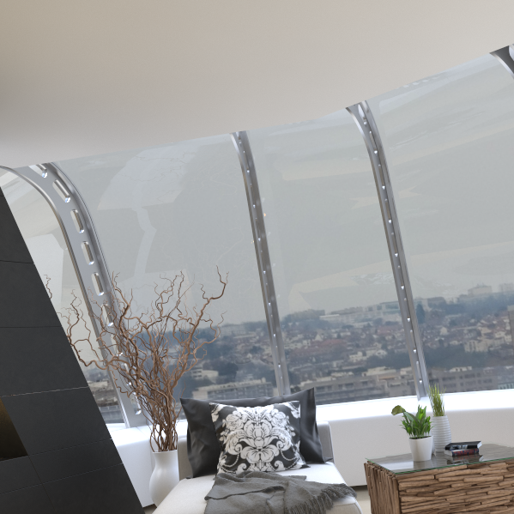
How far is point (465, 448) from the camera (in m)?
5.168
